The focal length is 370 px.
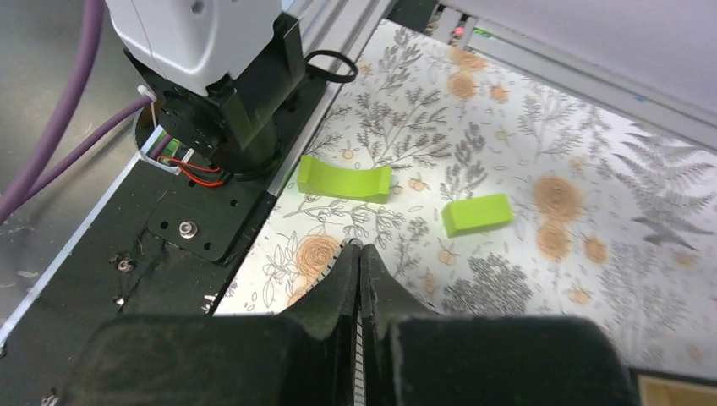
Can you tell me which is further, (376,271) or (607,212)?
(607,212)

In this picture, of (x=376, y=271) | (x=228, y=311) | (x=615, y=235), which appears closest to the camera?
(x=376, y=271)

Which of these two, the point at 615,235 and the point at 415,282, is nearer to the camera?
the point at 415,282

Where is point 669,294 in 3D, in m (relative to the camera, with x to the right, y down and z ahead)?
(0.265, 0.076, 0.312)

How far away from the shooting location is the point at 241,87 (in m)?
0.193

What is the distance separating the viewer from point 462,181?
333 mm

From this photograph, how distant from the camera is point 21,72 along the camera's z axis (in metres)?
0.337

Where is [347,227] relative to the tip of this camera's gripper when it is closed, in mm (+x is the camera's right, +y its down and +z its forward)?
(-12, -1, 162)

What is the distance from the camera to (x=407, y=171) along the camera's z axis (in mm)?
332

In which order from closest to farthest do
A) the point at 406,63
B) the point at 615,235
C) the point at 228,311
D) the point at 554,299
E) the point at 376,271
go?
the point at 376,271 → the point at 228,311 → the point at 554,299 → the point at 615,235 → the point at 406,63

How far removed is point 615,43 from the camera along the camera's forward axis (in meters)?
0.412

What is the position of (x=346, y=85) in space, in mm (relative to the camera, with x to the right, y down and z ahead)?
(-15, -119, 357)

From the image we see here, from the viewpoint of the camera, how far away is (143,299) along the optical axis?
27.8 cm

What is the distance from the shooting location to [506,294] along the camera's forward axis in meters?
0.302

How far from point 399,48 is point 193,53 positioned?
0.262 metres

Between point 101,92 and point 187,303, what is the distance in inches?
8.49

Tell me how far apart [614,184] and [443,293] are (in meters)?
0.201

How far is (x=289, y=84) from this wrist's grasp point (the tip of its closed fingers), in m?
0.134

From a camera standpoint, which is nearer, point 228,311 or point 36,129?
point 228,311

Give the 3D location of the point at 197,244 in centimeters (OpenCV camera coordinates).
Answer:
(-13.0, 2.9, 28.7)

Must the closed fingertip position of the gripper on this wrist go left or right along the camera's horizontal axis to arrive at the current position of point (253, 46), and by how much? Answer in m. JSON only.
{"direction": "left", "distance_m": 0.054}

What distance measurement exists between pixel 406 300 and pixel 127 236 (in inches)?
11.19

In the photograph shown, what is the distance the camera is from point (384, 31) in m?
0.383

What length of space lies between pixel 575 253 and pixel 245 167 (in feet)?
0.953

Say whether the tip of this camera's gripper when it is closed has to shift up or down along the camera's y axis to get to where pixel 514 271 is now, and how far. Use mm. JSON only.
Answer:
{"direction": "down", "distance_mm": 37}

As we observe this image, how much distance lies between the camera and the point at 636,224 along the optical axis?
13.05 inches

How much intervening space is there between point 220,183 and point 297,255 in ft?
0.285
